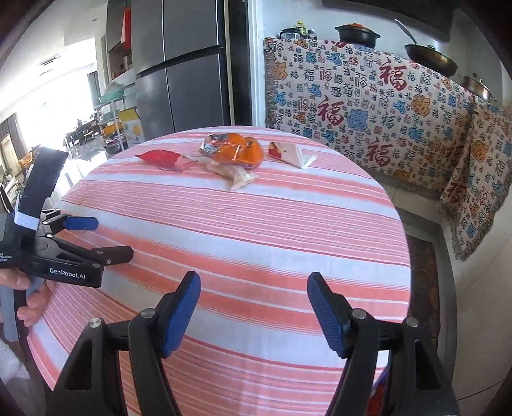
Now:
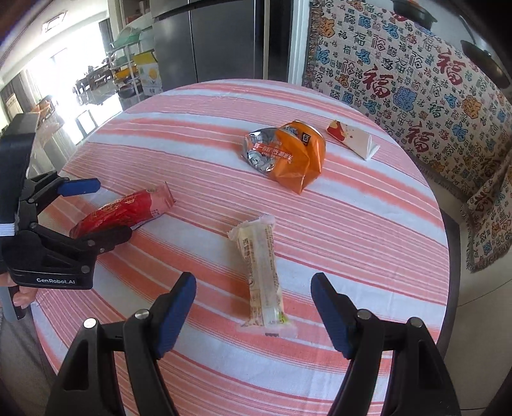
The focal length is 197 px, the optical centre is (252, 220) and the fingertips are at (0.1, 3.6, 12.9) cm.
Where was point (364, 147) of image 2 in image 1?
[296, 156]
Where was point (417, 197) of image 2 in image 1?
[356, 187]
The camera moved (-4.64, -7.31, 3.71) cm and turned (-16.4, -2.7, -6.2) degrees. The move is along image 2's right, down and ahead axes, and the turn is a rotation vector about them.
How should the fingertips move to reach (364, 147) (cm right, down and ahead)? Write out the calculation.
Match in image 1: (296, 156)
Lens distortion: too large to triangulate
Depth: about 20.1 cm
Right of the camera: about 13.7 cm
Down from the camera: about -8.9 cm
From the fingertips = (right, down, depth) - fingertips = (13.7, -8.9, 20.1) - (0.1, 3.6, 12.9) = (13.6, -12.5, 7.2) cm
Between the fingers? no
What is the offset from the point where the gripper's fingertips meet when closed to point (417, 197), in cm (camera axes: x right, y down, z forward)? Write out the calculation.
Match in image 1: (356, 187)
Lens distortion: large, but it mostly cancels out here
Without the rotation = (356, 187) rotated by (16.4, 2.7, 6.2) degrees = (385, 136)
Parallax in y = 136 - 197 = -61 px
Pixels from centre = 136 - 220 = -84 px
Depth = (focal length * move down - pixels from centre * move ahead) / parallax = (197 * (-7.31) - (-84) * 3.71) / (-61) = (-1440.07 - (-311.64)) / (-61) = -1128.43 / (-61) = 18.5 cm
Right of the camera: about 21.0 cm
Down from the camera: about -2.9 cm
From the fingertips = (right, down, depth) - fingertips = (21.0, -2.9, 18.5) - (0.1, 3.6, 12.9) = (20.9, -6.5, 5.6) cm
Between the fingers? no
